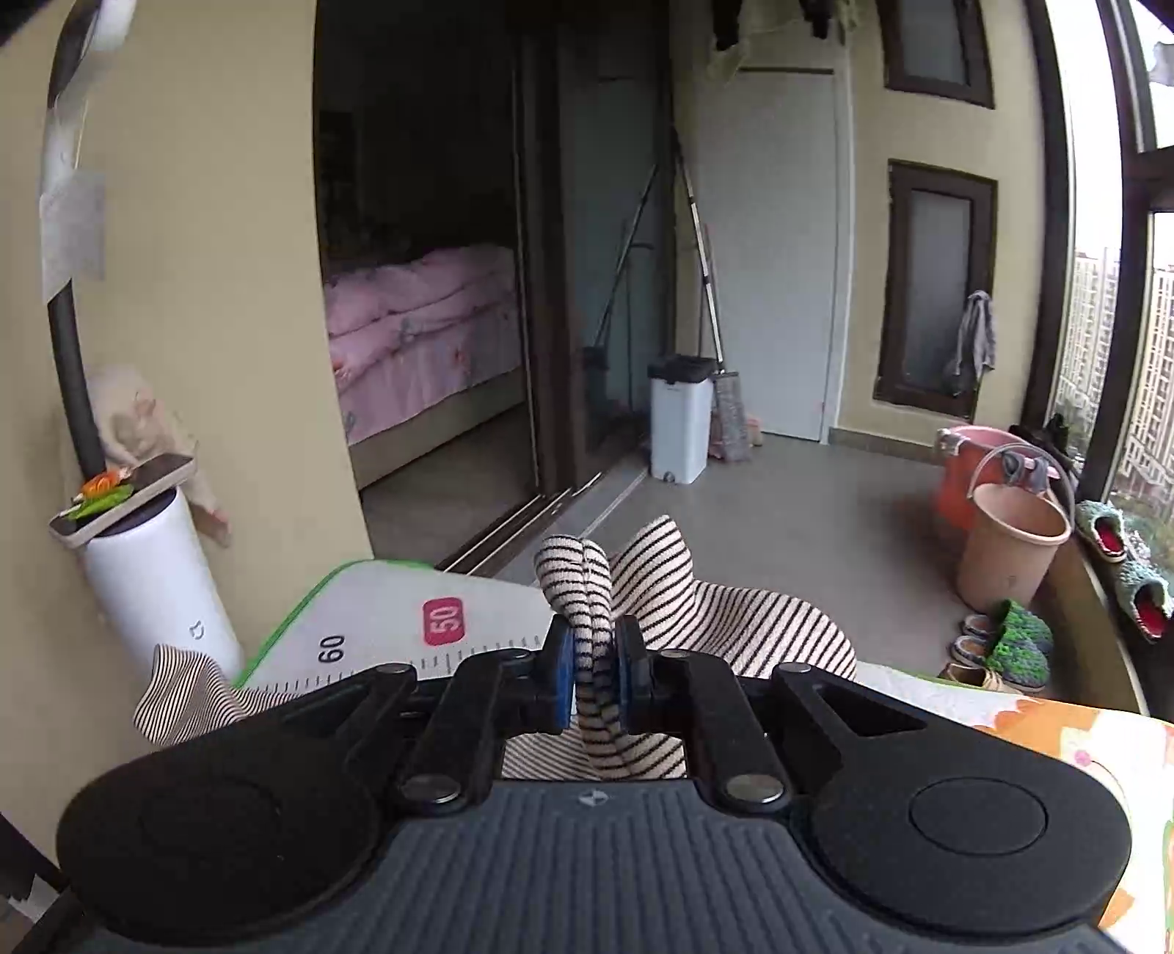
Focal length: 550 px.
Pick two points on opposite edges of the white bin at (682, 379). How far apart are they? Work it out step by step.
True size ≈ 19.8 cm
Edges: (651, 416), (709, 421)
Size in the image = √((709 − 651)² + (421 − 416)²) = 58 px
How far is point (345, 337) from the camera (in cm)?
142.1
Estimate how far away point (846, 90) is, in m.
1.454
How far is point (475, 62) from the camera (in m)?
1.426
